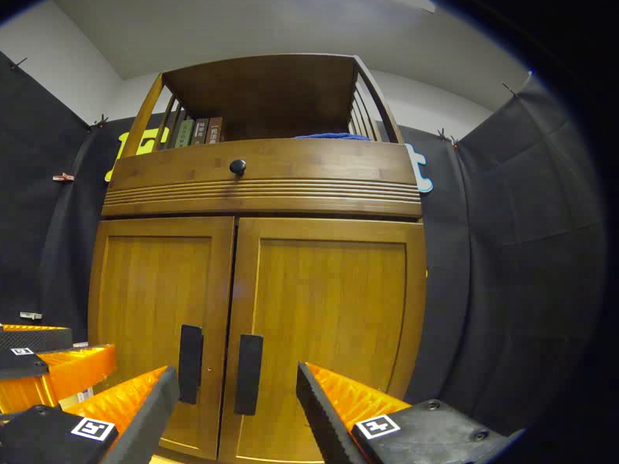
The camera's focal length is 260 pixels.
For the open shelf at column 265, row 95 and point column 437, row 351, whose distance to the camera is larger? Point column 437, row 351.
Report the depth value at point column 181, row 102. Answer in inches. 27.1 inches.
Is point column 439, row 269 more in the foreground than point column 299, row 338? No.
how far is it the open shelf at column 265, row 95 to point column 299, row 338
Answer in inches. 31.2 inches.
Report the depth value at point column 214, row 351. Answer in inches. 11.6 inches.
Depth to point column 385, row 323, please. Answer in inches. 12.4 inches.
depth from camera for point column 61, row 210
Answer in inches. 24.9 inches.
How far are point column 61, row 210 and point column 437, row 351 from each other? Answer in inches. 69.0 inches.
